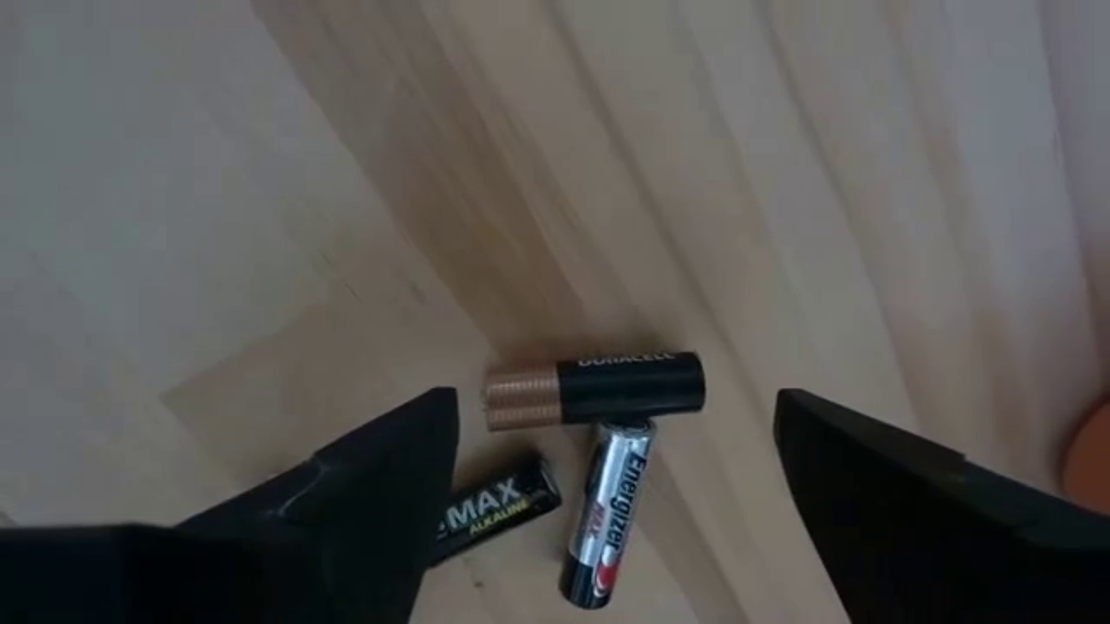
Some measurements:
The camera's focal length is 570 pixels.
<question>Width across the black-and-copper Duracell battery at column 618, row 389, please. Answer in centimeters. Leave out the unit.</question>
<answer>1.4</answer>
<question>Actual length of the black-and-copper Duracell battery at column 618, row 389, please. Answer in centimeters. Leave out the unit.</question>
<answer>4.8</answer>
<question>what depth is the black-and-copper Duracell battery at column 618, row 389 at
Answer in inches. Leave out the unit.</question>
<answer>4.8</answer>
